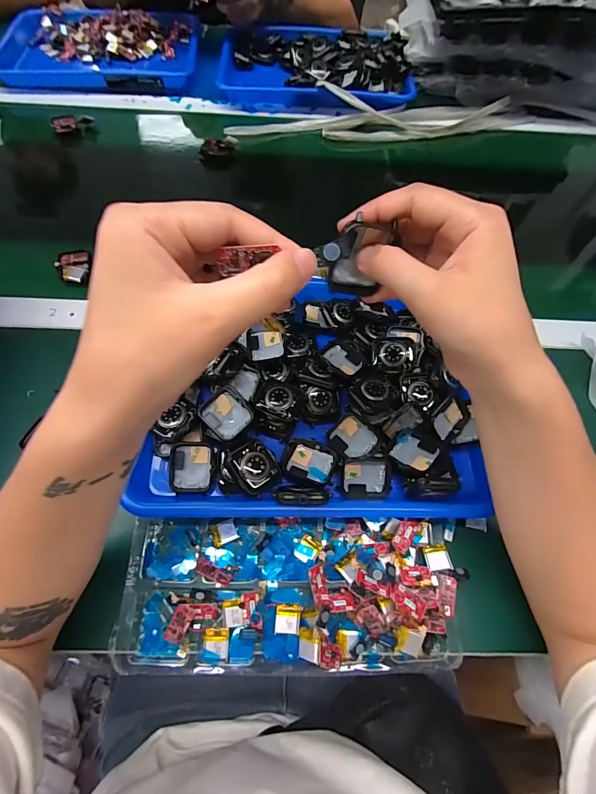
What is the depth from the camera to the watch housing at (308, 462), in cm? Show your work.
Opposite edges: (282, 456), (335, 467)
True size parallel to the image plane ≈ 4.7 cm
Apparent size = sqrt((335 - 282)^2 + (467 - 456)^2) = 54 px
Focal length ≈ 370 px
Distance = focal length * true size / apparent size = 370 * 4.7 / 54 = 32.2 cm
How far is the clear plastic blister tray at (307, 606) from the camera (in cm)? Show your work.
Opposite edges: (122, 597), (457, 592)
True size parallel to the image plane ≈ 26.4 cm
Apparent size = sqrt((457 - 122)^2 + (597 - 592)^2) = 335 px
Distance = focal length * true size / apparent size = 370 * 26.4 / 335 = 29.2 cm
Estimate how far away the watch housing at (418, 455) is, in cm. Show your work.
Opposite edges: (394, 440), (434, 463)
True size parallel to the image plane ≈ 4.0 cm
Apparent size = sqrt((434 - 394)^2 + (463 - 440)^2) = 46 px
Distance = focal length * true size / apparent size = 370 * 4.0 / 46 = 32.2 cm
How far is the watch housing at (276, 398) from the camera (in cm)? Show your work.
Opposite edges: (253, 400), (299, 400)
True size parallel to the image plane ≈ 4.3 cm
Apparent size = 299 - 253 = 46 px
Distance = focal length * true size / apparent size = 370 * 4.3 / 46 = 34.6 cm
